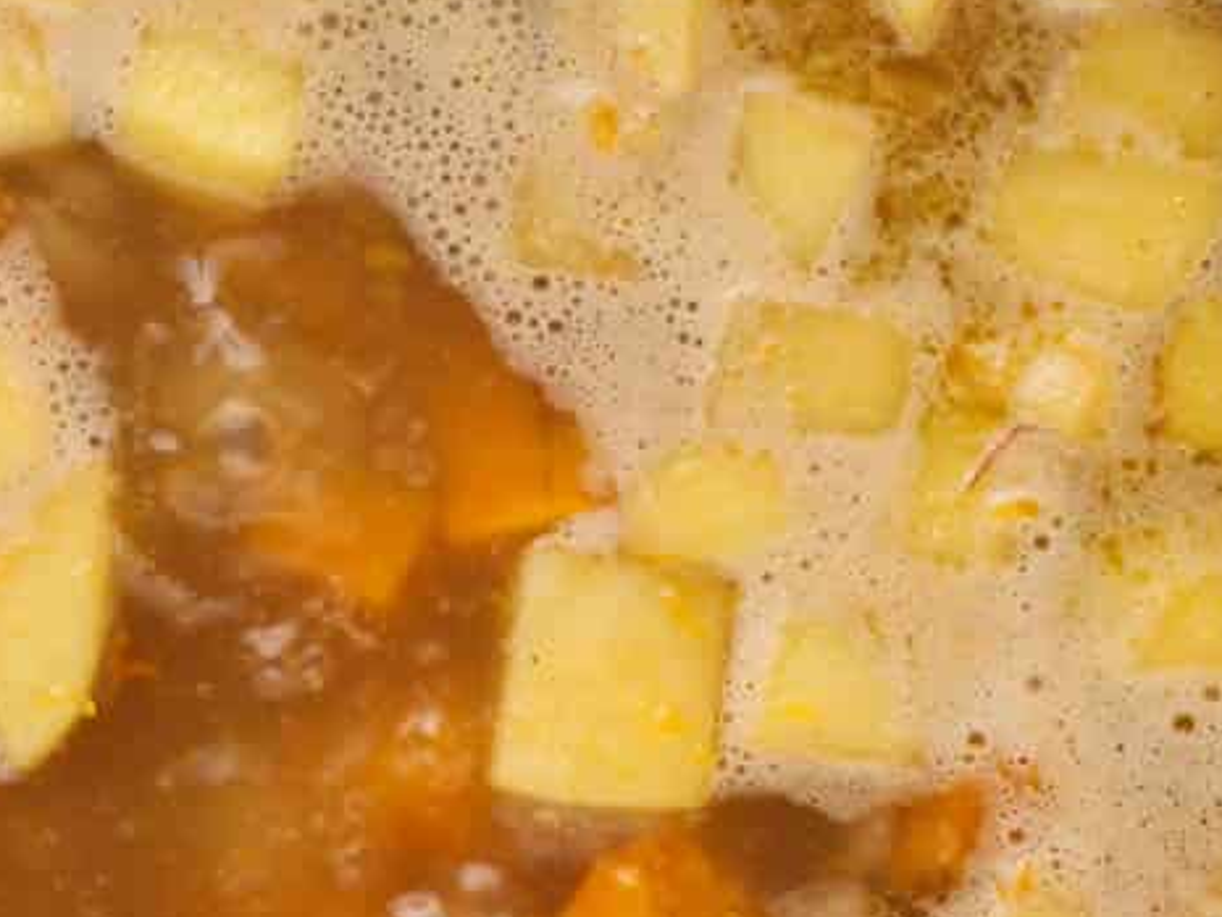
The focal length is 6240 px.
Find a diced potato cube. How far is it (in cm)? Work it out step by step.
Location: (38, 618)
Opposite edges: (6, 765), (85, 463)
Size in pixels = sqrt((85 - 6)**2 + (765 - 463)**2) = 312 px
True size ~ 3.2 cm
Depth = focal length * true size / size in pixels = 6240 * 3.2 / 312 = 64.0 cm
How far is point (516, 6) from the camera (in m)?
0.634
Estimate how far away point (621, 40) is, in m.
0.633
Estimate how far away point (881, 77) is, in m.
0.631
